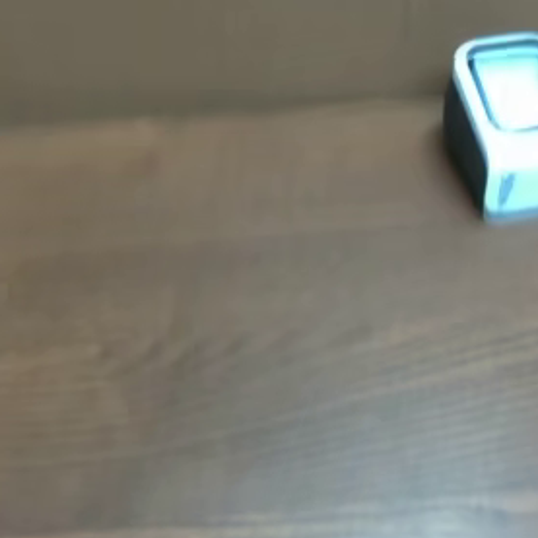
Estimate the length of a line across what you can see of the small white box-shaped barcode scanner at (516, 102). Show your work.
True span ≈ 14.6 cm
Edges: (506, 36), (533, 215)
Span in pixels = √((533 - 506)² + (215 - 36)²) = 181 px
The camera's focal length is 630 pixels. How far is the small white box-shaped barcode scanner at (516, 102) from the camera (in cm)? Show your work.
Depth = focal length × true span / span in pixels = 630 × 14.6 / 181 = 50.8 cm
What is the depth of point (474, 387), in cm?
40.3
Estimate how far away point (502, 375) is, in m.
0.41
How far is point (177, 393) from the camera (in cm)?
40.7
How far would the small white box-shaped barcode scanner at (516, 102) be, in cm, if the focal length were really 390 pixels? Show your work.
Depth = focal length × true span / span in pixels = 390 × 14.6 / 181 = 31.5 cm
